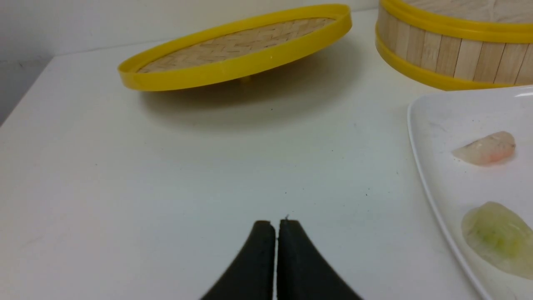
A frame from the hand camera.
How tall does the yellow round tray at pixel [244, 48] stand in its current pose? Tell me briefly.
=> The yellow round tray at pixel [244, 48] stands 9.0 centimetres high.
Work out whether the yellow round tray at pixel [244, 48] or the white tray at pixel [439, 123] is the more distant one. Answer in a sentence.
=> Looking at the yellow round tray at pixel [244, 48] and the white tray at pixel [439, 123], the one further back is the yellow round tray.
